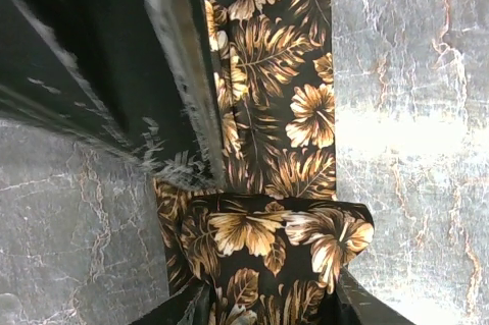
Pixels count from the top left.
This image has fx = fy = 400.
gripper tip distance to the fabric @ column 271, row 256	31mm
